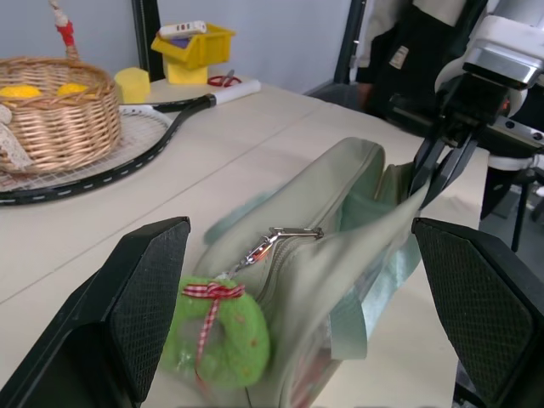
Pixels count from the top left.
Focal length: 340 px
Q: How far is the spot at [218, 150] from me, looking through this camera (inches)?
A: approx. 22.1 in
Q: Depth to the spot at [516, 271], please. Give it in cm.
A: approx. 6.7 cm
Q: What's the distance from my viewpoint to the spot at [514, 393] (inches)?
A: approx. 2.5 in
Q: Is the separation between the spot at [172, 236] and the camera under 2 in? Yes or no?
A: no
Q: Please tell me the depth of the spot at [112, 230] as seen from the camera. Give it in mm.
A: approx. 387 mm
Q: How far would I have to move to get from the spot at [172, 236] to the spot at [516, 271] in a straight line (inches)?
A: approx. 3.1 in
